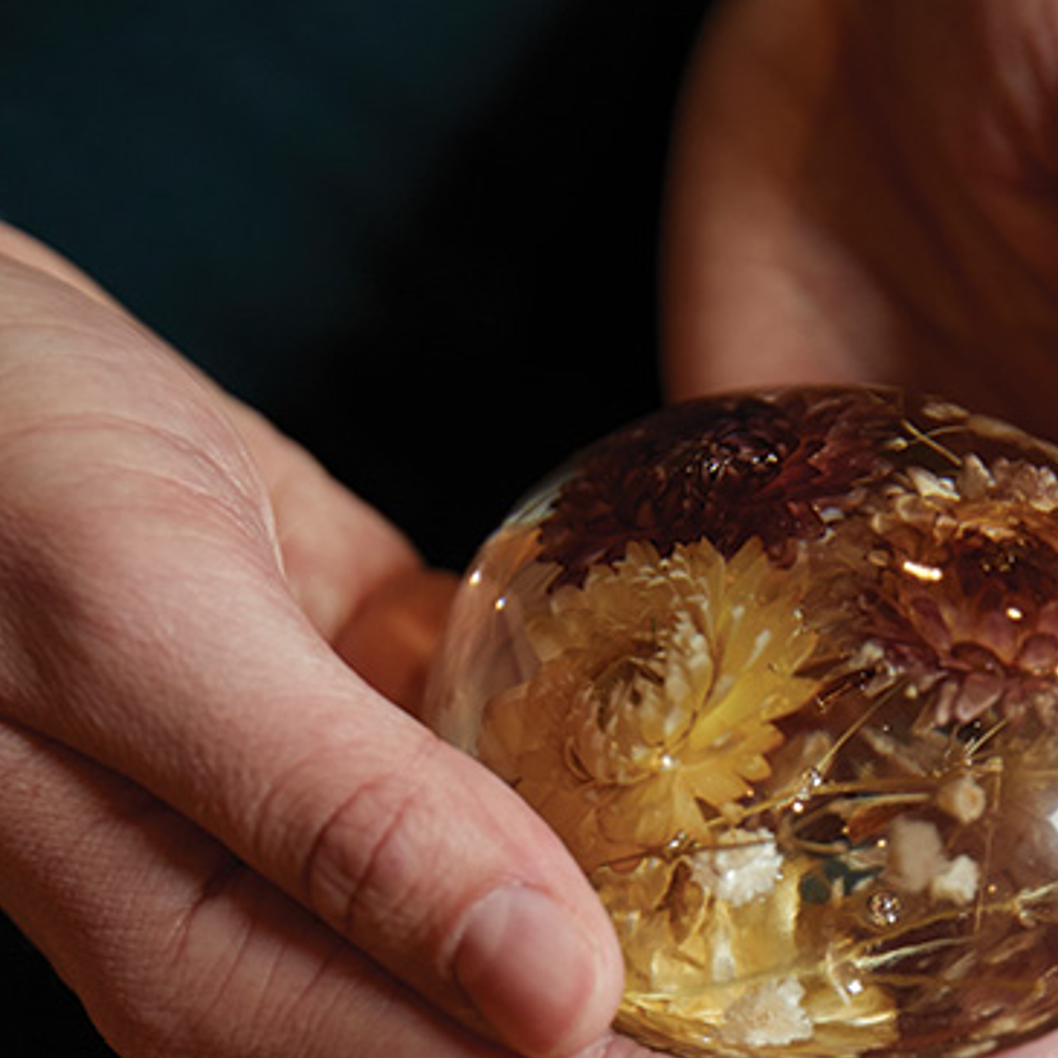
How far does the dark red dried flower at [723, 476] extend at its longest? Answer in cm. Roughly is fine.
around 4 centimeters
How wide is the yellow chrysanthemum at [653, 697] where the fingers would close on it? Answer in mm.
Best guess: 35 millimeters.
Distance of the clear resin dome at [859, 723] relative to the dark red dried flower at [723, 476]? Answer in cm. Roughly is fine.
About 4 centimeters apart.
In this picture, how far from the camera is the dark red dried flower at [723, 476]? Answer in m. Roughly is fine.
Its depth is about 0.28 meters.
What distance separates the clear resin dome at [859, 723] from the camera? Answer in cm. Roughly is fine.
Somewhere near 26 centimeters.
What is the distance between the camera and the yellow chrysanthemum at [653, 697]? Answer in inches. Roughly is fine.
It's roughly 10 inches from the lens.
